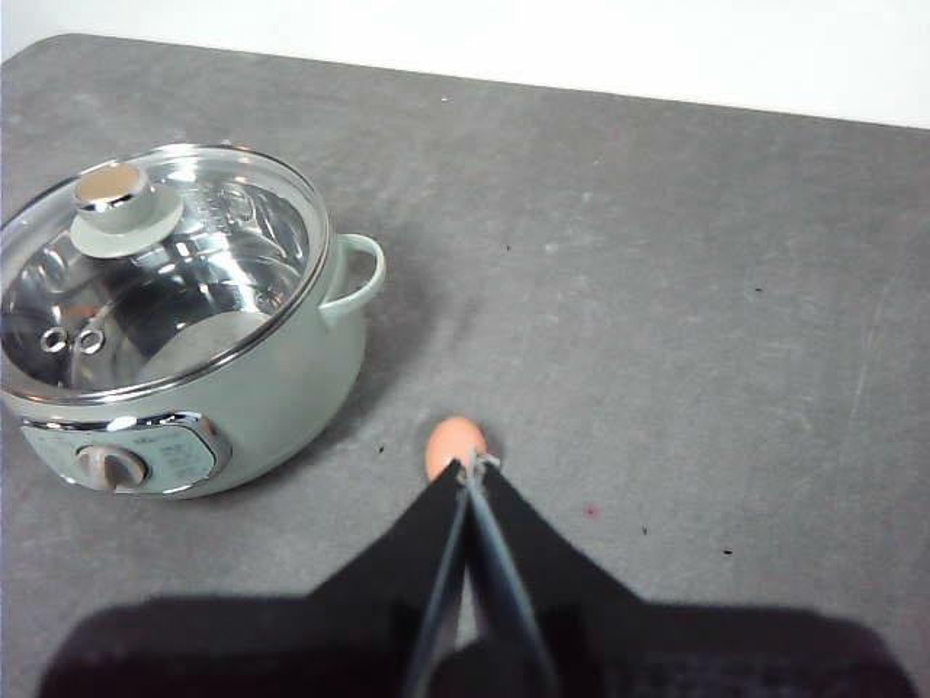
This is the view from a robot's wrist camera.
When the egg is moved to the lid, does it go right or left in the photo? left
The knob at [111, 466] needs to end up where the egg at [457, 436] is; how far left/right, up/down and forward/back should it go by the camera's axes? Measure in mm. 201 millimeters right, then 8 millimeters up, then 60 millimeters forward
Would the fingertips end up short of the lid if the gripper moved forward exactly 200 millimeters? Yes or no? yes
